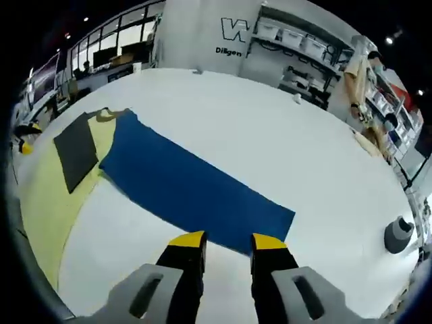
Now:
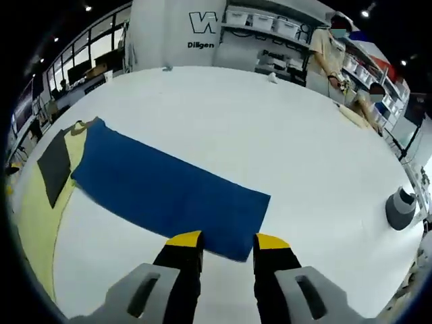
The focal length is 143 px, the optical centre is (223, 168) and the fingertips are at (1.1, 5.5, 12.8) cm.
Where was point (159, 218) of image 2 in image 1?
[188, 216]
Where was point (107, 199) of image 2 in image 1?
[136, 193]
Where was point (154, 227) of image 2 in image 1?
[182, 223]
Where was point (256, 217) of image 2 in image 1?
[280, 228]
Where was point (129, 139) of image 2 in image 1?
[161, 137]
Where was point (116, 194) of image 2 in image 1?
[146, 188]
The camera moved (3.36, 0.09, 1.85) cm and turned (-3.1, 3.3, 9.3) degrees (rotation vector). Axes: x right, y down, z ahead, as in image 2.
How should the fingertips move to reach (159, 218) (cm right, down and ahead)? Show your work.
In image 1: (188, 216)
Lens distortion: too large to triangulate
Estimated depth ≈ 14.8 cm
Right of the camera ≈ -7.4 cm
Down from the camera ≈ 5.8 cm
From the fingertips = (right, down, depth) - fingertips = (-7.4, 5.8, 14.8) - (1.1, 5.5, 12.8) = (-8.5, 0.3, 2.0) cm
Between the fingers? no
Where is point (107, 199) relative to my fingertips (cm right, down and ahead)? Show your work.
In image 1: (136, 193)
Lens distortion: too large to triangulate
Estimated depth ≈ 14.9 cm
Right of the camera ≈ -16.3 cm
Down from the camera ≈ 4.4 cm
From the fingertips = (right, down, depth) - fingertips = (-16.3, 4.4, 14.9) - (1.1, 5.5, 12.8) = (-17.4, -1.1, 2.1) cm
Between the fingers? no
